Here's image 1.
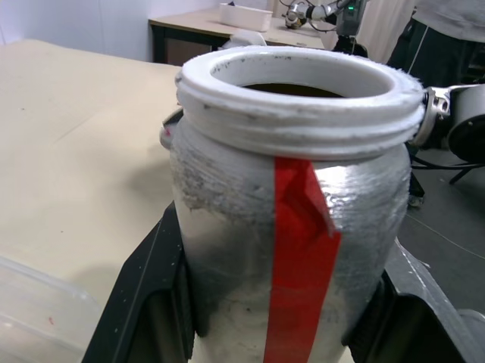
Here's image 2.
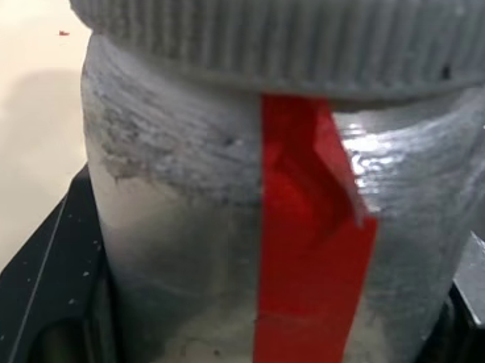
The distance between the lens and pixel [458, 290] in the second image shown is 7 cm.
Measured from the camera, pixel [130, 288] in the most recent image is 6 cm away.
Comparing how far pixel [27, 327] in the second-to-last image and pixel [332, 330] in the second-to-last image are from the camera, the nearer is pixel [332, 330] in the second-to-last image.
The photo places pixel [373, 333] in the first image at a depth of 6 cm.
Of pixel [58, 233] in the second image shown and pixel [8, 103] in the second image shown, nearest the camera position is pixel [58, 233] in the second image shown.
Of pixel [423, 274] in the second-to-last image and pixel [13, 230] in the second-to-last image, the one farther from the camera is pixel [13, 230] in the second-to-last image.
